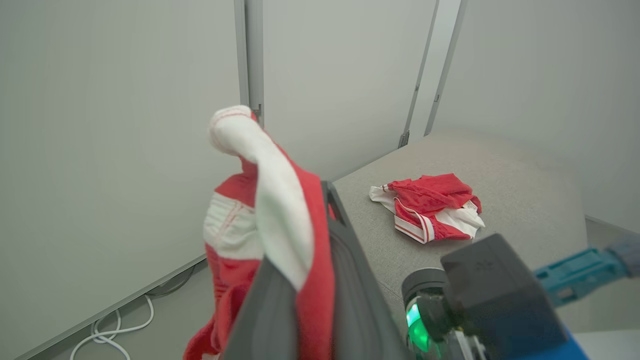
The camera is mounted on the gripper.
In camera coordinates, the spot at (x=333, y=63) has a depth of 846 mm.
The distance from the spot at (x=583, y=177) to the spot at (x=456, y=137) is 582 mm.
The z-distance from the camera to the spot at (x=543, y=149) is 1087 mm.
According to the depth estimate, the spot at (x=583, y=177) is 1011 mm from the camera.
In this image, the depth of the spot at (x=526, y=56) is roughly 1031 mm.
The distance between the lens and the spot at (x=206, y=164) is 645 mm.
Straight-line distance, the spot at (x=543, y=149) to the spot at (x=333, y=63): 1038 mm.
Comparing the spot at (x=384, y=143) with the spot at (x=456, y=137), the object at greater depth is the spot at (x=384, y=143).
